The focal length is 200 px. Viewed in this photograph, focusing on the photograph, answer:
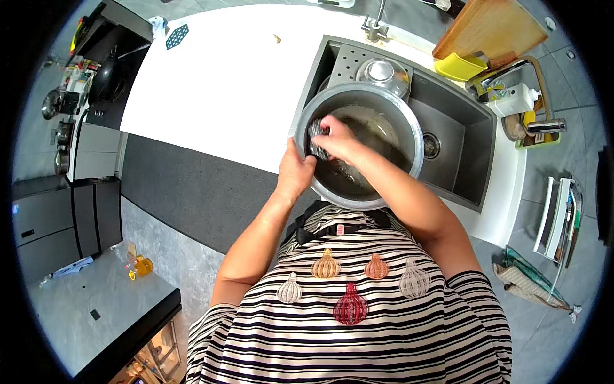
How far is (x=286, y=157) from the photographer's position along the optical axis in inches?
14.91

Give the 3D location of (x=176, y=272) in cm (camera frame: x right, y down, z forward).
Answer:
(-142.5, 79.5, 158.8)

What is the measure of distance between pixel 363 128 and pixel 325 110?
0.126m

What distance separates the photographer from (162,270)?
63.00 inches

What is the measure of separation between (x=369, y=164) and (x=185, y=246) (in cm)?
186.1

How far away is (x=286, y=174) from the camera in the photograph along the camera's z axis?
36.7 cm

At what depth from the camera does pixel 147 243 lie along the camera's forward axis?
1580 millimetres

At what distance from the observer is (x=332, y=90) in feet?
1.247

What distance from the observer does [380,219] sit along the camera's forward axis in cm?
37.2

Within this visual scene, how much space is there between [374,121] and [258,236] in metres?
0.406

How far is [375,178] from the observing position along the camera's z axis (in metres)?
0.340

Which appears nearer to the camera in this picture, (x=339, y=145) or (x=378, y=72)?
(x=339, y=145)

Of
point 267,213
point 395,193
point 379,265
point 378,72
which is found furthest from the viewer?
point 378,72

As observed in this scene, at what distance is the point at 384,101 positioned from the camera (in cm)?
41.0

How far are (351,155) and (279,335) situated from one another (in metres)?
0.303

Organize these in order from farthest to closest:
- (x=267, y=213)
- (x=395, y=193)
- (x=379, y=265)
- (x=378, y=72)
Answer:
(x=378, y=72)
(x=267, y=213)
(x=395, y=193)
(x=379, y=265)

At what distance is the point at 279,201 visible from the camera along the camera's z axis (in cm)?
35.0

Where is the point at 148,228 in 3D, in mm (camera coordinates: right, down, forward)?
(-1767, 350, 1549)

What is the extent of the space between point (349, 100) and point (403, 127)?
0.474 feet

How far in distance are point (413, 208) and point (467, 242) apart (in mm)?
111

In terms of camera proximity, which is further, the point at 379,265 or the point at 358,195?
the point at 358,195

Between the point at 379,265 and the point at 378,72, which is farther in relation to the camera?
the point at 378,72

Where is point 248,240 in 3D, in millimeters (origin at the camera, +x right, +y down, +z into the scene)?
(-121, 83, 346)
